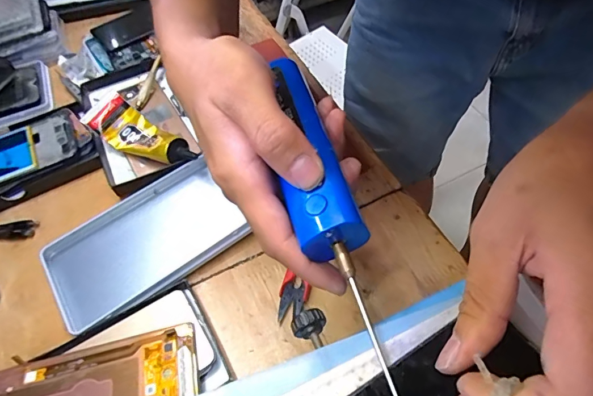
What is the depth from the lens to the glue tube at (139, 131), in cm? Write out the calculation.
Edge pixels: (100, 101), (188, 161)
True size parallel to the image plane ≈ 11.0 cm
Apparent size = sqrt((188 - 100)^2 + (161 - 101)^2) = 107 px
Focal length ≈ 420 px
Depth = focal length * true size / apparent size = 420 * 11.0 / 107 = 43.2 cm
